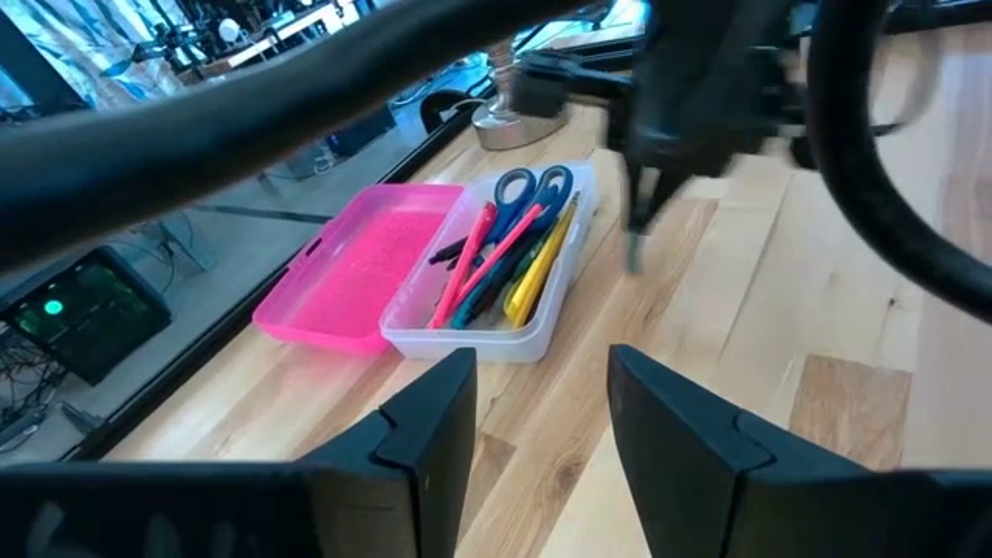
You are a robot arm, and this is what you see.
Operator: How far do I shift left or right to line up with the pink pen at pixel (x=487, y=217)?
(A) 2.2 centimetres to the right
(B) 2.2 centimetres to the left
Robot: (B) 2.2 centimetres to the left
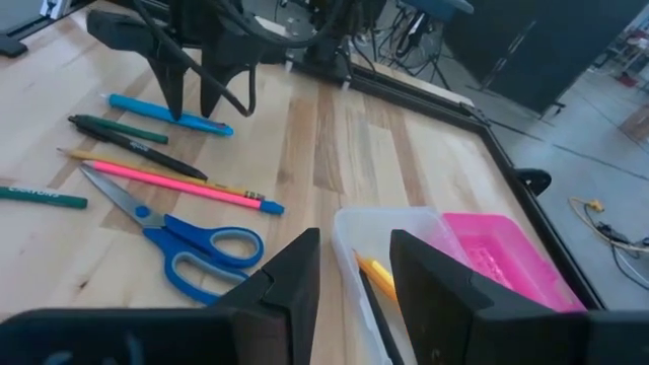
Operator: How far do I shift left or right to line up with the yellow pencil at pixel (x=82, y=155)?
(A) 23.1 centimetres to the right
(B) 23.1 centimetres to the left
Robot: (B) 23.1 centimetres to the left
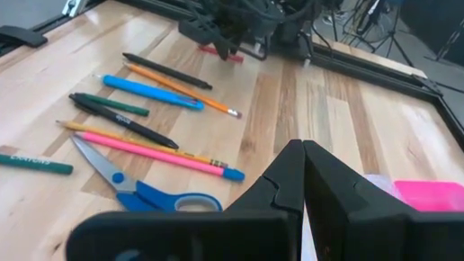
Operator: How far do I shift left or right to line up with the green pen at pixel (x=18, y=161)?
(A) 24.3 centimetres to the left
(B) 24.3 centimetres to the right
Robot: (A) 24.3 centimetres to the left
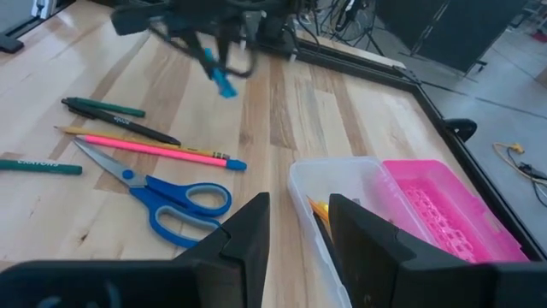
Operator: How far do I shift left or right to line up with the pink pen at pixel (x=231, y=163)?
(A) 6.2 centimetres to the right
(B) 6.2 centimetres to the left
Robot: (B) 6.2 centimetres to the left
